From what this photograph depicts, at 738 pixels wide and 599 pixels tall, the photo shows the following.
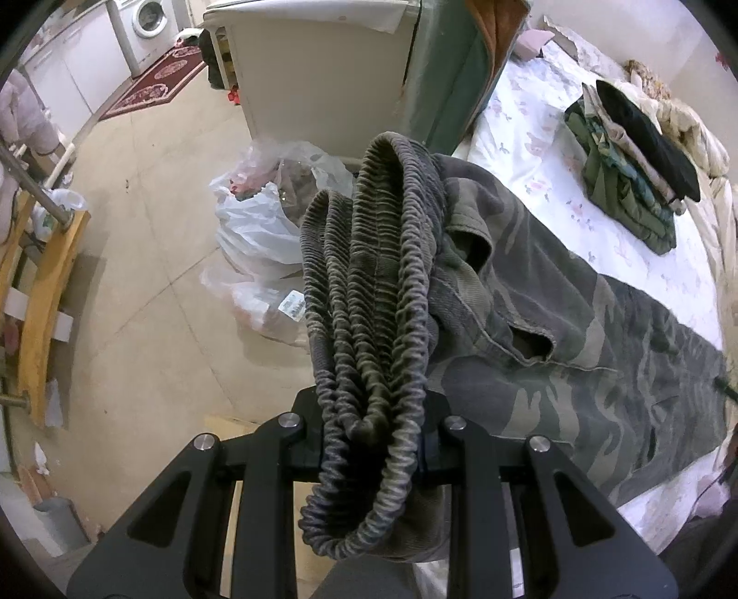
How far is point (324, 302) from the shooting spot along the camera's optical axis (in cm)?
10.6

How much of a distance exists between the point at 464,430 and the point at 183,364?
2.496 ft

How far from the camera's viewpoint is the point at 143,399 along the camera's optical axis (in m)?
0.569

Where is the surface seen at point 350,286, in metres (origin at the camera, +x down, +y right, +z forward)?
(-0.004, -0.007, 0.102)

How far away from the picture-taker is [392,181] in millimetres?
118

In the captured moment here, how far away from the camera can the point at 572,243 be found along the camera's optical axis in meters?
0.266

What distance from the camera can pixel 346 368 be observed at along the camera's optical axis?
3.52 inches

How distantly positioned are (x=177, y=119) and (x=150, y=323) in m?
0.958

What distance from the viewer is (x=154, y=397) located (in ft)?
1.889

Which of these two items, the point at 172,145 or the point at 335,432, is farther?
the point at 172,145

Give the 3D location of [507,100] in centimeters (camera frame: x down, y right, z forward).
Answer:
(-28.8, 20.2, 30.7)

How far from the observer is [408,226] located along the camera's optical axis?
0.099 metres

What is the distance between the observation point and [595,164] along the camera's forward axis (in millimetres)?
289

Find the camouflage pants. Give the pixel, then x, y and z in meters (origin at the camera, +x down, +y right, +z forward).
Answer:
[553, 332], at (0.027, 0.137, 0.179)

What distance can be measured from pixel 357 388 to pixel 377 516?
1.61 inches

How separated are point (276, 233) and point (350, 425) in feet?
1.785

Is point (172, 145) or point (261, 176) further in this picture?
point (172, 145)

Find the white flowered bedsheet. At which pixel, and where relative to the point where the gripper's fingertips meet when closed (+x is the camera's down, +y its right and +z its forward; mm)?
(530, 138), offset (-250, 218, 166)

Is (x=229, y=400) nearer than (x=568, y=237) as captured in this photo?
No
